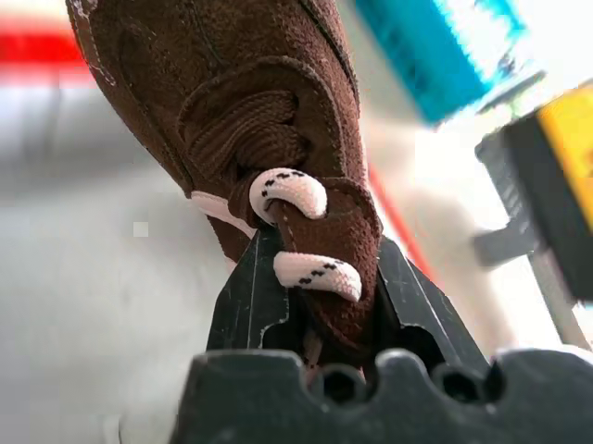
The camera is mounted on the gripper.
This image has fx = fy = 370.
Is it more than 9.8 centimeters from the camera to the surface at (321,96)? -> no
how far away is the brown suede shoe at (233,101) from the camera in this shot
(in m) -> 0.082 meters
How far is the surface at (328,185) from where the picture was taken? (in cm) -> 7.4 centimeters
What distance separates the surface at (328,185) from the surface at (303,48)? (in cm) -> 2.9 centimeters
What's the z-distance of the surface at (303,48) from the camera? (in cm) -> 7.6 centimeters
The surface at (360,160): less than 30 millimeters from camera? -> no
